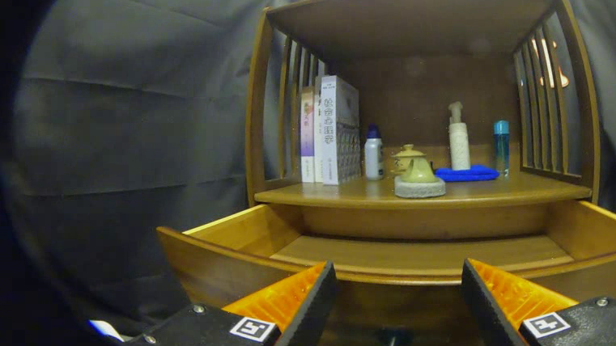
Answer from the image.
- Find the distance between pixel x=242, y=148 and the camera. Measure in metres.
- 1.081m
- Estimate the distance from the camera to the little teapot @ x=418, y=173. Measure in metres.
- 0.346m
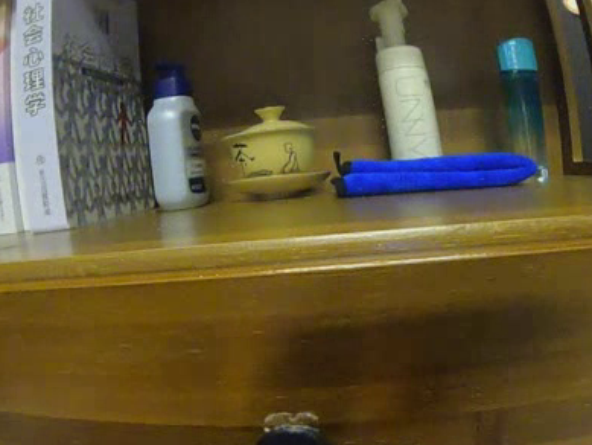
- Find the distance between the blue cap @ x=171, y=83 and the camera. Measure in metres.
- 0.377m
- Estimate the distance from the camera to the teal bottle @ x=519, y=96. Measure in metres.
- 0.383m
